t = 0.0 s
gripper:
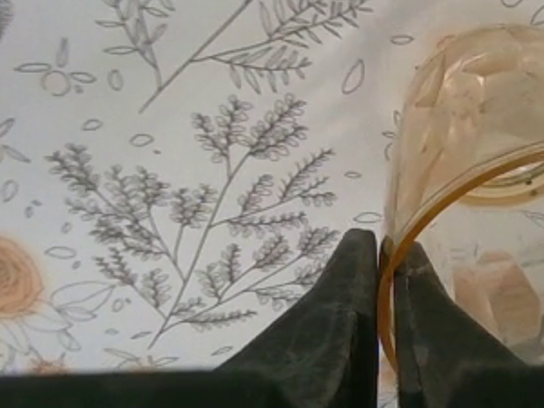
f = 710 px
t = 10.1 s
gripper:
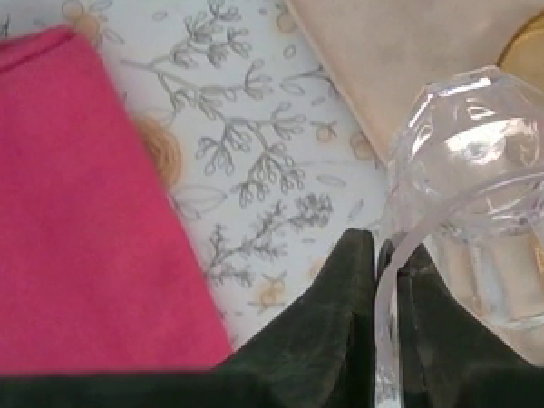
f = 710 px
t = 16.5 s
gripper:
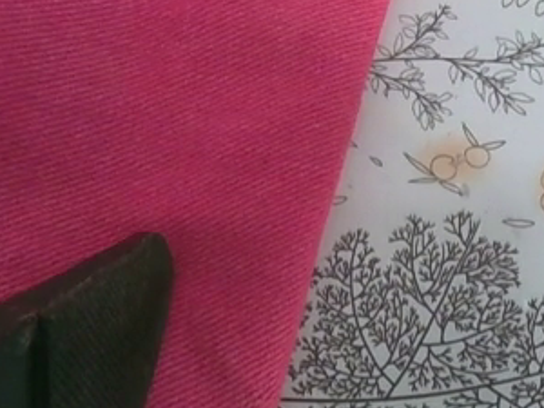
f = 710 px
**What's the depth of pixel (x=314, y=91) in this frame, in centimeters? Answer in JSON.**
{"value_cm": 16.5}

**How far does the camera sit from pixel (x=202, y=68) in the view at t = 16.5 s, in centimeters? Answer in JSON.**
{"value_cm": 16.1}

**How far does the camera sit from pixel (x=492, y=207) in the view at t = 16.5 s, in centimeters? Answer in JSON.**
{"value_cm": 17.2}

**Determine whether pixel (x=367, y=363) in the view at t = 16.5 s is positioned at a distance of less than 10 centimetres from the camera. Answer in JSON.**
{"value": false}

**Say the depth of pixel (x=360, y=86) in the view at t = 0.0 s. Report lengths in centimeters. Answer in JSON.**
{"value_cm": 20.7}

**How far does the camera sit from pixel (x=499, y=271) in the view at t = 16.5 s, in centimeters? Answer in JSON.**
{"value_cm": 16.9}

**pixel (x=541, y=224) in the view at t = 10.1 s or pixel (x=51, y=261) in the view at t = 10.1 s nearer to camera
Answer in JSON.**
{"value": "pixel (x=541, y=224) in the view at t = 10.1 s"}

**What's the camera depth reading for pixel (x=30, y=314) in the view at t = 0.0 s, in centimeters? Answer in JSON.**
{"value_cm": 27.8}

